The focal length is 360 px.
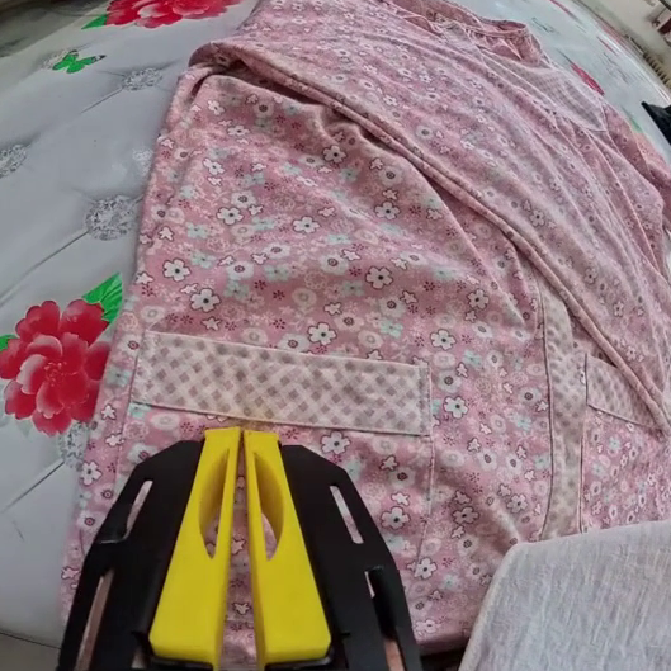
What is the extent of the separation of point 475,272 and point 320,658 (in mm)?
209

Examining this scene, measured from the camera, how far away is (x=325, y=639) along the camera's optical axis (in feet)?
0.165

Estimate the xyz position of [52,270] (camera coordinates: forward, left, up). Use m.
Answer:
(0.163, 0.156, 0.048)

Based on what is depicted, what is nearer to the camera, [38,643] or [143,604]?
[143,604]

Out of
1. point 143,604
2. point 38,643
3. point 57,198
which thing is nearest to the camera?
point 143,604

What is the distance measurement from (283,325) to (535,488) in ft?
0.565

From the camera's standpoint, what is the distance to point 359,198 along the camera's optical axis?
21.9cm

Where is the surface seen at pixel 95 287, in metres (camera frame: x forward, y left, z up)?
(0.167, 0.127, 0.034)

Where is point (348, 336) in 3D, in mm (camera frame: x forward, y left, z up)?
(189, -7, 0)

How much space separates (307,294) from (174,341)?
7.1cm

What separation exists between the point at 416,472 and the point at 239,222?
0.160 m

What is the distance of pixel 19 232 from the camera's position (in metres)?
0.164

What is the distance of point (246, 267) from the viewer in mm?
179

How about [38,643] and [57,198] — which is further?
[57,198]

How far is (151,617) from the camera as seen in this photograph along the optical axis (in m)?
0.046

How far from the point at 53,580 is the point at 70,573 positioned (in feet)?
0.045

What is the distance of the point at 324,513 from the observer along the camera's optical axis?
83 millimetres

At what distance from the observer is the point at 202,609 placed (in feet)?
0.167

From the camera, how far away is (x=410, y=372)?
18.7 cm

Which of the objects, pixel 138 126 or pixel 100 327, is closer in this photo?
pixel 100 327

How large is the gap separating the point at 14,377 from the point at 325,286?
177 millimetres

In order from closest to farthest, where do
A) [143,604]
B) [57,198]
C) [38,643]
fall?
[143,604] < [38,643] < [57,198]

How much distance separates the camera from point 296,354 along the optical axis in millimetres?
176
